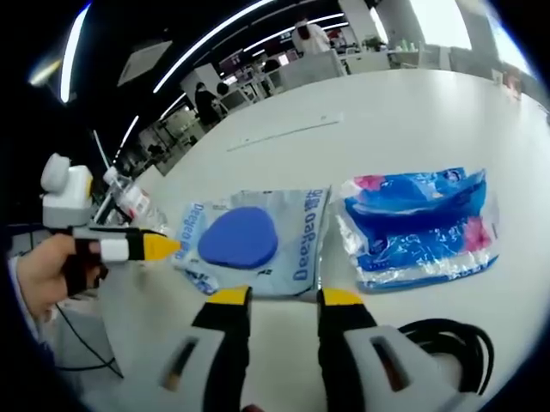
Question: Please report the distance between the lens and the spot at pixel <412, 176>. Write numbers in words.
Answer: Thirteen centimetres.

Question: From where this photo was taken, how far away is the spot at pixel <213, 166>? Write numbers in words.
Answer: Forty-two centimetres.

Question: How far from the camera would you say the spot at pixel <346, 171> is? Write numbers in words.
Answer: Twenty centimetres.

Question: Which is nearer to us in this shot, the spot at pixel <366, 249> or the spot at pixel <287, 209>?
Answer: The spot at pixel <366, 249>.

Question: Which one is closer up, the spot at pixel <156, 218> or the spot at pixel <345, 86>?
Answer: The spot at pixel <156, 218>.

